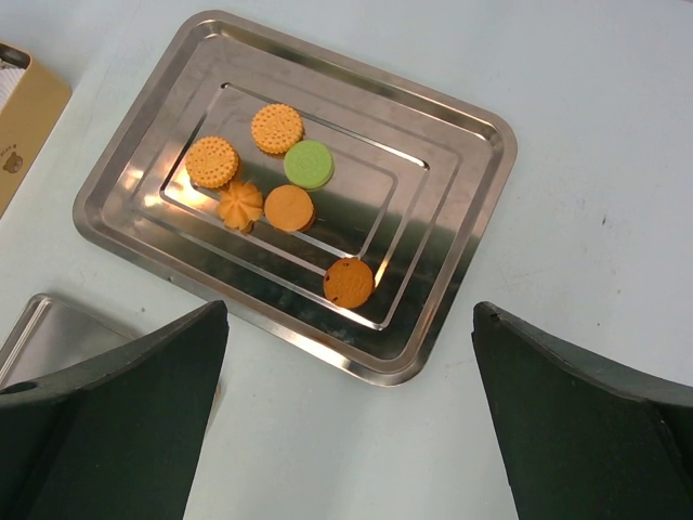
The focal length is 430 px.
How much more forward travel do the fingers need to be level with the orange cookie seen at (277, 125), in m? 0.260 m ahead.
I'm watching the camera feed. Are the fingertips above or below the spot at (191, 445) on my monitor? In the picture, the fingertips are above the spot at (191, 445).
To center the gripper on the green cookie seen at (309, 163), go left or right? It's left for the green cookie seen at (309, 163).
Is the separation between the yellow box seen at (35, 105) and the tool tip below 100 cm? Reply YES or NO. YES
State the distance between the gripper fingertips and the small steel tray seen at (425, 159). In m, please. About 0.266 m.
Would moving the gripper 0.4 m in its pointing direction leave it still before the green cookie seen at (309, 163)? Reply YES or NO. NO
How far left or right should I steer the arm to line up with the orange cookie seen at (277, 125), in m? Looks like 0.066 m left.
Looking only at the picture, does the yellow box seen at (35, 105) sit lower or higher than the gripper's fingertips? In the picture, the yellow box seen at (35, 105) appears higher than the gripper's fingertips.
